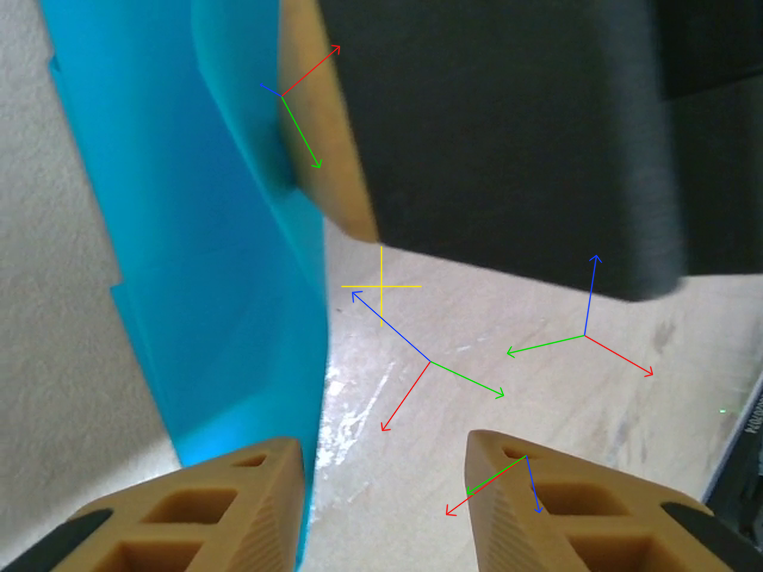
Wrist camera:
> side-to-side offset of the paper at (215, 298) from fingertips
left 0.039 meters
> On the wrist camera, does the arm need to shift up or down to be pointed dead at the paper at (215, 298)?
up
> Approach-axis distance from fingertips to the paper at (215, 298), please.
approx. 0.027 meters
